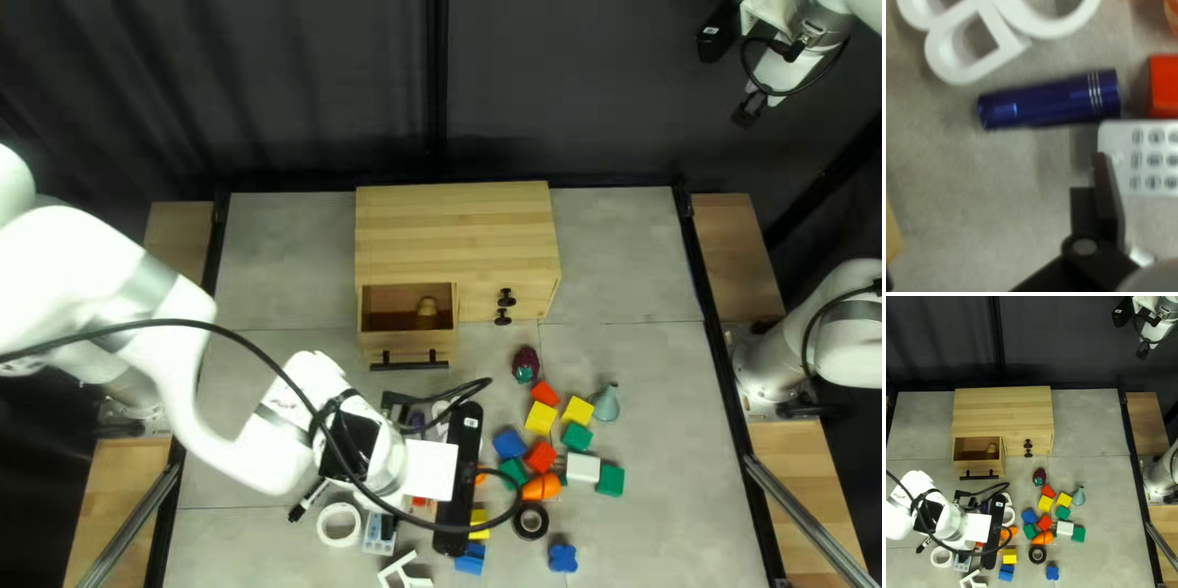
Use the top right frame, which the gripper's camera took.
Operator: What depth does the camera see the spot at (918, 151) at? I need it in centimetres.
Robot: Its depth is about 31.0 centimetres.
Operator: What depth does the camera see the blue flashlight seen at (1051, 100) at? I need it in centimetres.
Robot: Its depth is about 25.6 centimetres.
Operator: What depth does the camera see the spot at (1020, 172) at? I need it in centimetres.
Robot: Its depth is about 30.2 centimetres.
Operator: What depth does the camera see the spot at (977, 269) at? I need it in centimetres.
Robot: Its depth is about 33.8 centimetres.
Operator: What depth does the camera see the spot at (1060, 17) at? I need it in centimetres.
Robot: Its depth is about 26.1 centimetres.
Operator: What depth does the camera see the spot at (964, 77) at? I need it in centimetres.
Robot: Its depth is about 25.0 centimetres.
